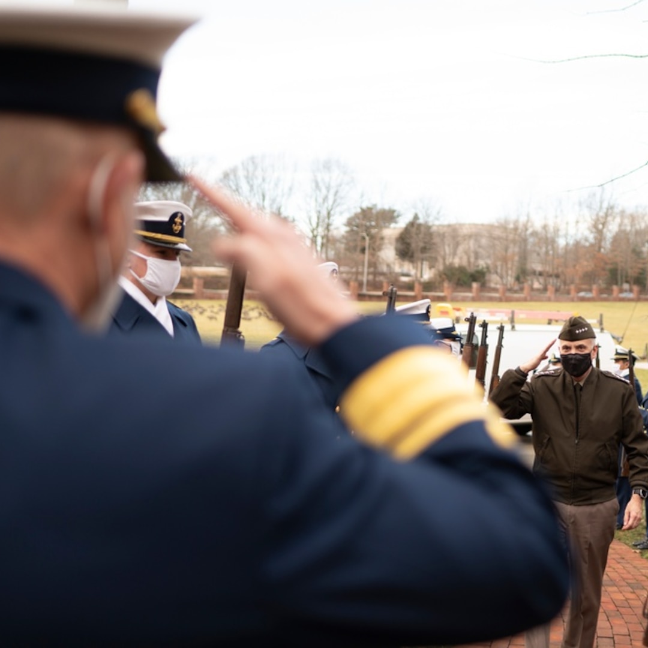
Question: dist the rifle barrel at <234, 308> to the point at <356, 549> (metres)? Answer in JSON.
Answer: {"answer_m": 2.3}

Question: The point at <243, 368> and the rifle barrel at <234, 308>: which of them is farther from the lens? Answer in JSON.
Answer: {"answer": "rifle barrel at <234, 308>"}

Question: Tell me the distance between the camera and the point at <356, 549>. (Unit: metres) Answer in JSON.
Answer: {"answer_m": 1.9}

Question: The point at <75, 167> is it farther from camera than the point at <576, 441>? Answer in JSON.
Answer: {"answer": false}

Question: Can you measure the point at <75, 167> to the point at <576, 441> (metres)? Answer in JSON.
Answer: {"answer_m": 3.5}

